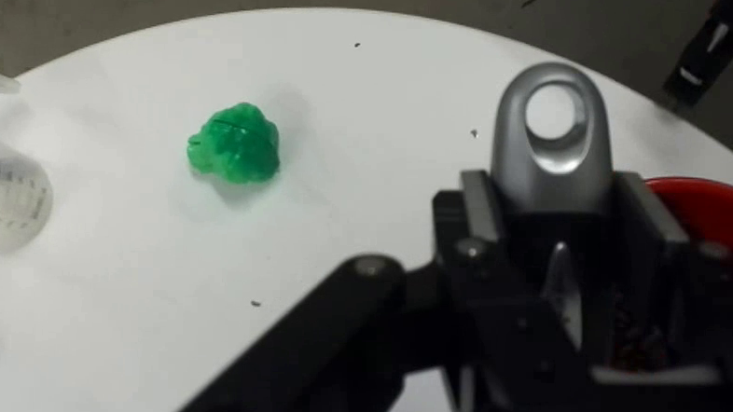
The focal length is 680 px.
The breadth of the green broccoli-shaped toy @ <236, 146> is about 58 millimeters.
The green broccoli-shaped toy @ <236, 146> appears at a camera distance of 417 millimeters.
